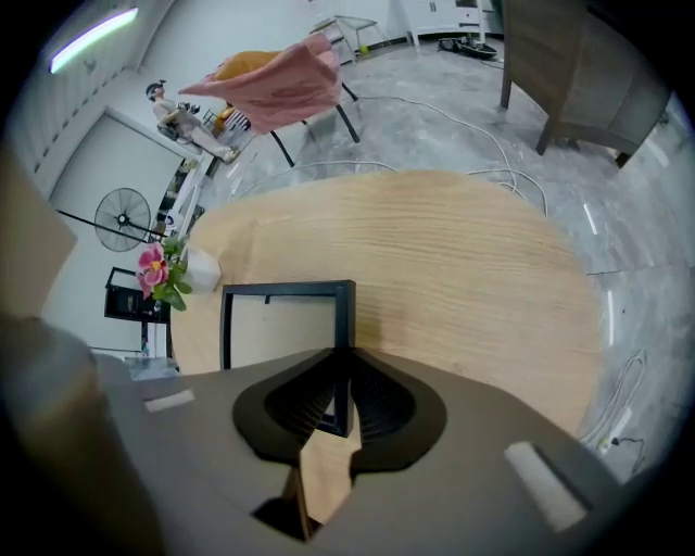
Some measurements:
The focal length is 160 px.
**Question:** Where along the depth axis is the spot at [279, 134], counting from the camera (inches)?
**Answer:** around 53.4 inches

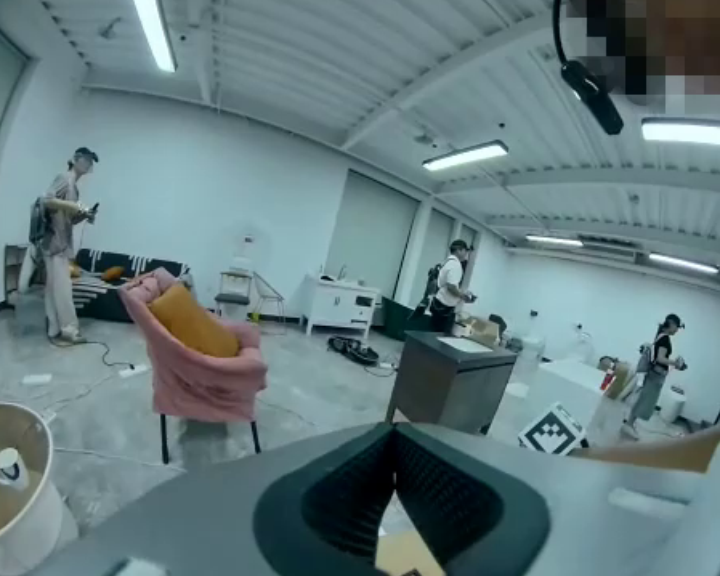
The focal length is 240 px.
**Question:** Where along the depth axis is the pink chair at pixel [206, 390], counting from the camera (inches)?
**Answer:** around 39.0 inches

